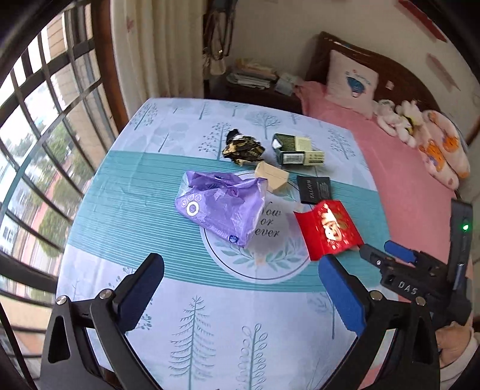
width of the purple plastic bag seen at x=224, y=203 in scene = 9 centimeters.
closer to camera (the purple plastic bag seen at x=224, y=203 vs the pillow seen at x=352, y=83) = The purple plastic bag.
